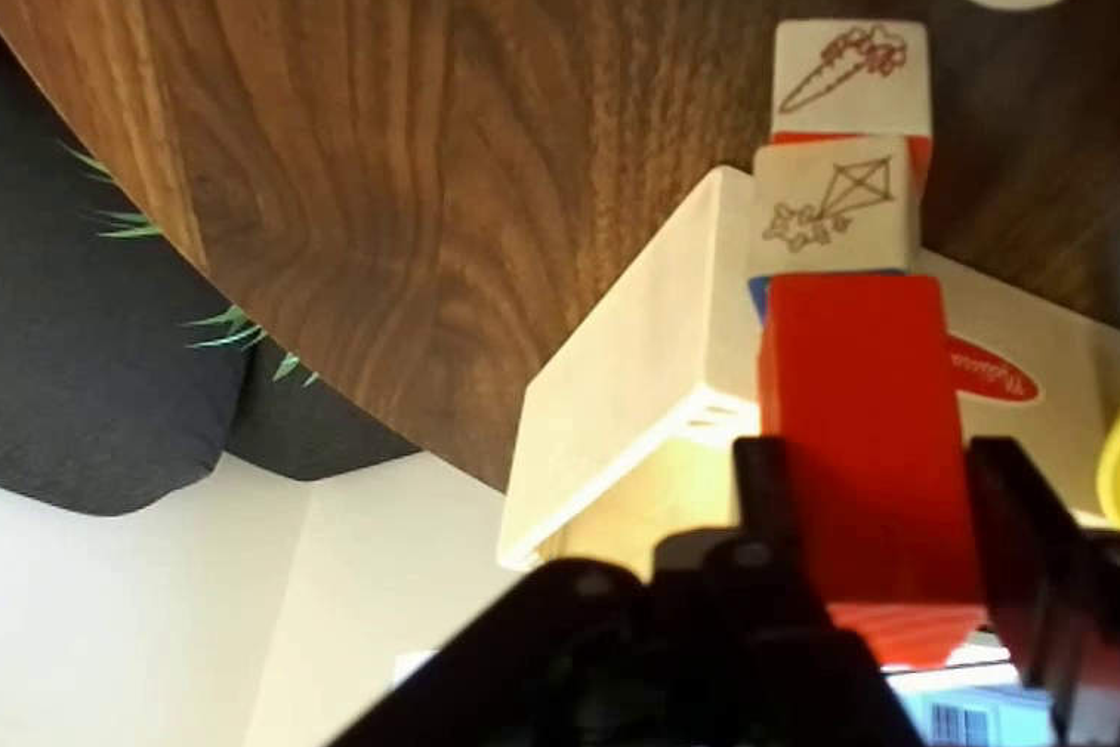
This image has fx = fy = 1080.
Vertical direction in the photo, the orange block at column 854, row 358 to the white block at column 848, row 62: up.
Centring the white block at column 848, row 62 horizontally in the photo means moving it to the left.
